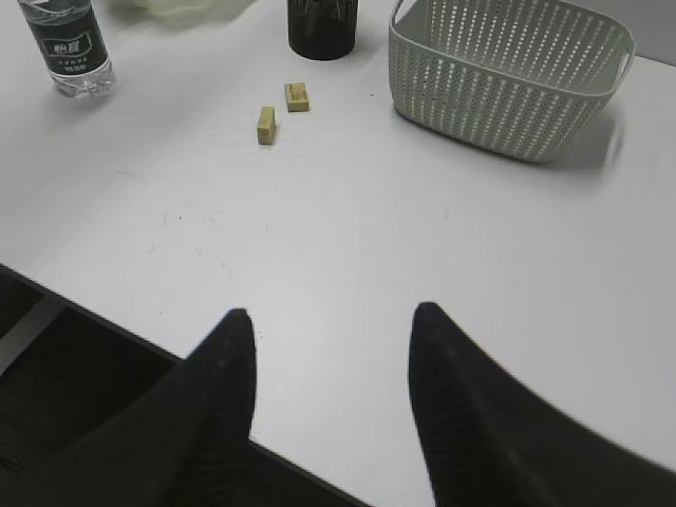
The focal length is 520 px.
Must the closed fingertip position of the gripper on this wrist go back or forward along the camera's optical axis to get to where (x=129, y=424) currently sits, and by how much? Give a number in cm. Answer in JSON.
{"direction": "back", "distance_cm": 4.8}

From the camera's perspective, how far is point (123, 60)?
0.563 metres

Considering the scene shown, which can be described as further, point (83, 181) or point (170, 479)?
point (83, 181)

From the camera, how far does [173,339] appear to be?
0.363 metres

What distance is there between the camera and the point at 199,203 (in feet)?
1.450

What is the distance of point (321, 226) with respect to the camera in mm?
430

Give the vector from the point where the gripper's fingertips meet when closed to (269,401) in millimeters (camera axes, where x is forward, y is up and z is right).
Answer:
(216, -84, -45)

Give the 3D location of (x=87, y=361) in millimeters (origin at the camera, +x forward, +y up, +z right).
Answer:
(1118, -274, -541)

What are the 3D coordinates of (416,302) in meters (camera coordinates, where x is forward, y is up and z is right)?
(0.388, -0.052, 0.057)

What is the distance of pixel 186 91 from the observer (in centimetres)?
53.6

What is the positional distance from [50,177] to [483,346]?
385mm

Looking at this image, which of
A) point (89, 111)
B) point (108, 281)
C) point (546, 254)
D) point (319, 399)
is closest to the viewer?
point (319, 399)

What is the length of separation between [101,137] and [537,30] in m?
0.440

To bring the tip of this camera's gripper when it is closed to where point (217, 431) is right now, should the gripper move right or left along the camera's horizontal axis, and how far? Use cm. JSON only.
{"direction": "left", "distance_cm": 1.9}

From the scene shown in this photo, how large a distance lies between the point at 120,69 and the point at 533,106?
1.368 feet

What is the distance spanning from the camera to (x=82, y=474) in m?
0.061

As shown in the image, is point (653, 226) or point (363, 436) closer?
point (363, 436)

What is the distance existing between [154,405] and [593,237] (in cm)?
43.0

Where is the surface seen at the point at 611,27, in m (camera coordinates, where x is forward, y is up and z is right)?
(0.482, 0.190, 0.250)

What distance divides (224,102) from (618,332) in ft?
1.335

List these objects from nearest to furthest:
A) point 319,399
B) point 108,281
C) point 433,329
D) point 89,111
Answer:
point 433,329
point 319,399
point 108,281
point 89,111

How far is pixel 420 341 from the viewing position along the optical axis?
109 millimetres

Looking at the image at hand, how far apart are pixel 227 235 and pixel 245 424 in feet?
1.064

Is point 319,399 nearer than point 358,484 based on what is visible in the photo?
No

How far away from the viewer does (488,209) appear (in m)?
0.450

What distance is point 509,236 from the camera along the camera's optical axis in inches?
17.00

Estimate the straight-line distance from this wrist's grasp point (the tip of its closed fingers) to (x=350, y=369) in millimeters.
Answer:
242
